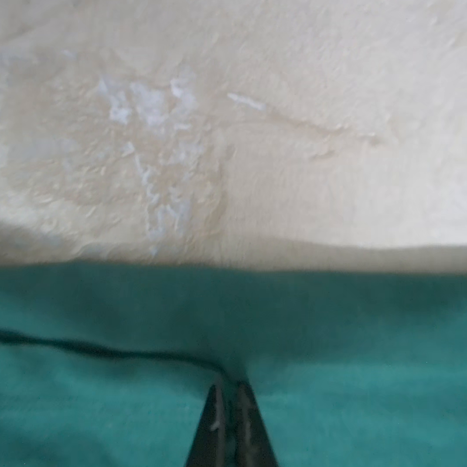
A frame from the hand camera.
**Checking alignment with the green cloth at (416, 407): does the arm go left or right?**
right

